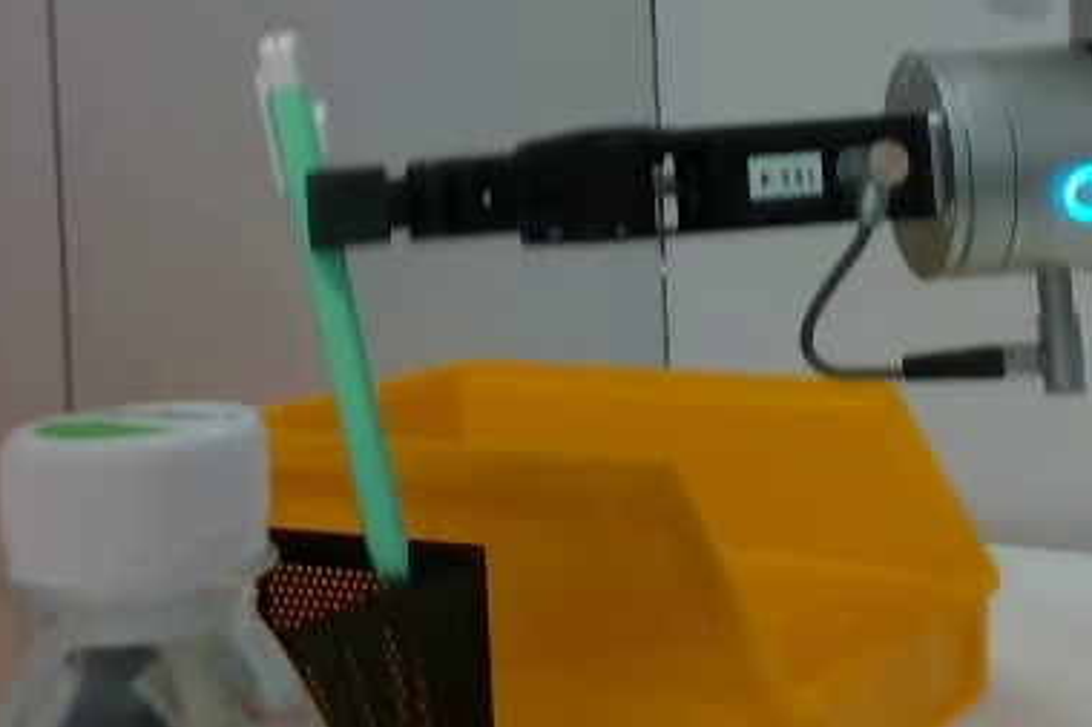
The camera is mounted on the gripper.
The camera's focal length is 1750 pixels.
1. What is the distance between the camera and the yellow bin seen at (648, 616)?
47.1 cm
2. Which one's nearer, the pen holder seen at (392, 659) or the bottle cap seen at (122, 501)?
The bottle cap
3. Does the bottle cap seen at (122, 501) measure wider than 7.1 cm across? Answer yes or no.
No
